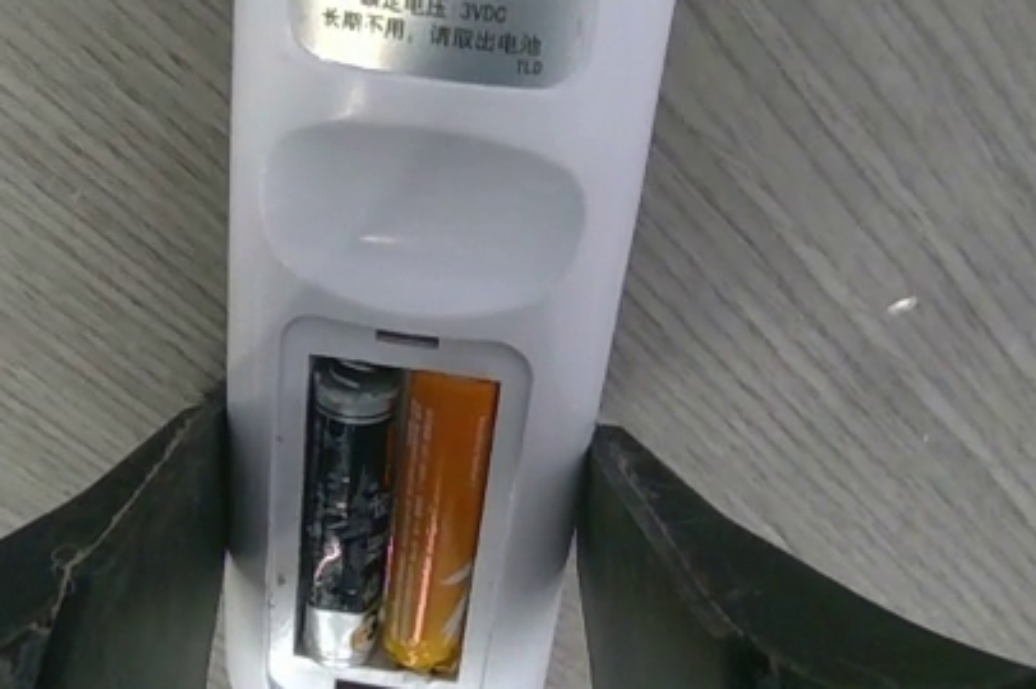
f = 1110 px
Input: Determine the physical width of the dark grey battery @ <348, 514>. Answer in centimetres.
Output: 1.1 cm.
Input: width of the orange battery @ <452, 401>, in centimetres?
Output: 1.0 cm.
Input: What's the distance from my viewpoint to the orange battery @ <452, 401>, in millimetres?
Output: 123 mm.
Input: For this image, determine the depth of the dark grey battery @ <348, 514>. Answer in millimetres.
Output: 130 mm.
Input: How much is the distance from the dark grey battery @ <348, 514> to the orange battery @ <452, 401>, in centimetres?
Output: 1.9 cm.
